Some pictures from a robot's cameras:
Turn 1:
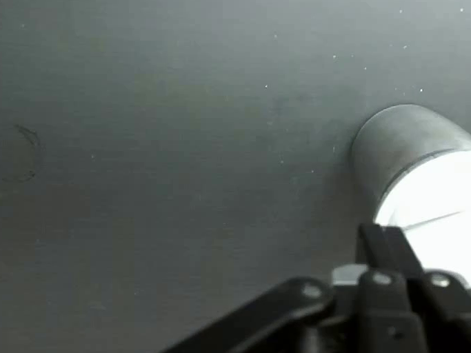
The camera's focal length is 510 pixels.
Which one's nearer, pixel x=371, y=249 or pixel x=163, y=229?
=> Comparing pixel x=371, y=249 with pixel x=163, y=229, the nearer to the camera is pixel x=371, y=249.
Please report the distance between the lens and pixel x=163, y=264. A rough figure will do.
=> Relative to the camera, pixel x=163, y=264 sits at a depth of 523 mm.
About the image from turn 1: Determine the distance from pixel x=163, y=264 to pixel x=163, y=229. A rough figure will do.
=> A straight line from pixel x=163, y=264 to pixel x=163, y=229 would be 38 mm long.
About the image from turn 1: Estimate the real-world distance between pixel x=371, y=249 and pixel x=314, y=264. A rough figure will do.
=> Going straight from pixel x=371, y=249 to pixel x=314, y=264 covers 356 mm.
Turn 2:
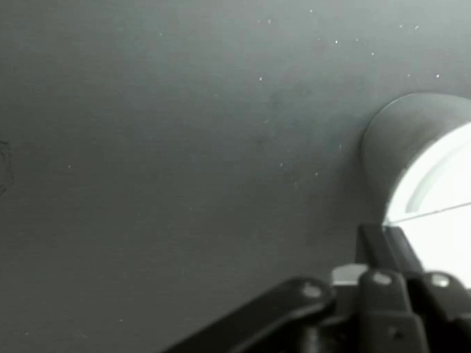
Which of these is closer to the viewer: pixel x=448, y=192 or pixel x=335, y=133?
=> Of pixel x=448, y=192 and pixel x=335, y=133, the camera is closer to pixel x=448, y=192.
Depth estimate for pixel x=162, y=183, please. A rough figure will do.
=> Seen from the camera, pixel x=162, y=183 lies at a depth of 442 mm.
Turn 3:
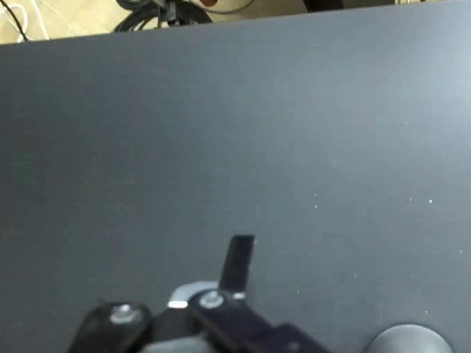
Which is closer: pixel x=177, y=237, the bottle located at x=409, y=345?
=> Between pixel x=177, y=237 and the bottle located at x=409, y=345, the one that comes first in depth is the bottle located at x=409, y=345.
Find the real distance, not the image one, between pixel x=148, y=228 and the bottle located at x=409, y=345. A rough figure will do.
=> Taking depth into account, pixel x=148, y=228 and the bottle located at x=409, y=345 are 325 mm apart.
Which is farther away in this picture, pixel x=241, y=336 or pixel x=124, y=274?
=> Out of pixel x=241, y=336 and pixel x=124, y=274, the one further from the camera is pixel x=124, y=274.
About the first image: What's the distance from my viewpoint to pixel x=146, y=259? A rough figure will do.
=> The depth of pixel x=146, y=259 is 526 mm.
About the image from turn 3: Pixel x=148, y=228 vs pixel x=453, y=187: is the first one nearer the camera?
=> nope
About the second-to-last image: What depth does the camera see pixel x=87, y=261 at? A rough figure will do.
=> From the lens, pixel x=87, y=261 is about 471 mm away.
